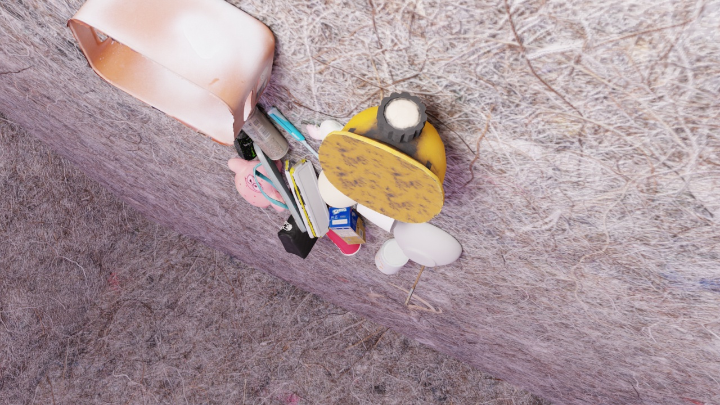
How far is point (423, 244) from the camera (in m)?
1.228
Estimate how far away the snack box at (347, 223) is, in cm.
133.5
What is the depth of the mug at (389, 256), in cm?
143.5
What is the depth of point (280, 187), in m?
1.196
